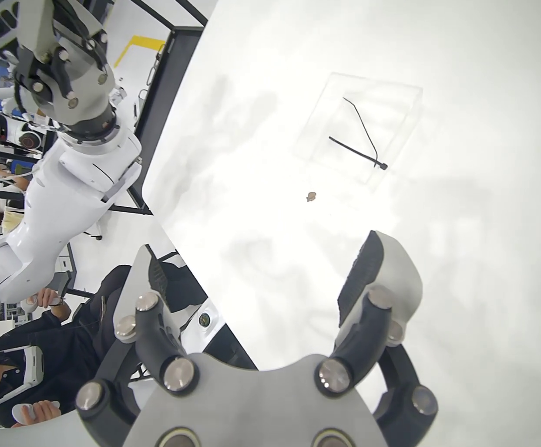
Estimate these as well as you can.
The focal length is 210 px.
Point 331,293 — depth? about 9.8in
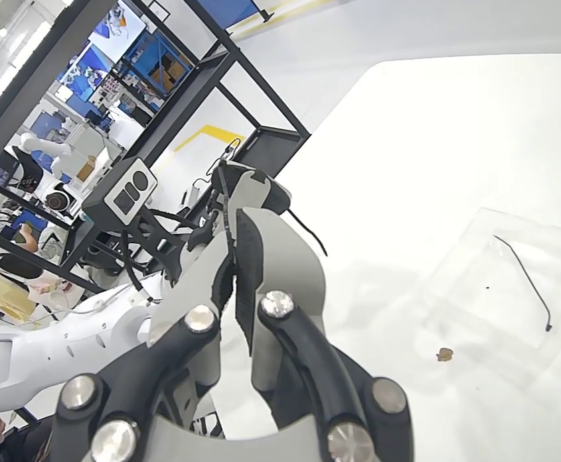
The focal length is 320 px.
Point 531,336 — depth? about 10.4in
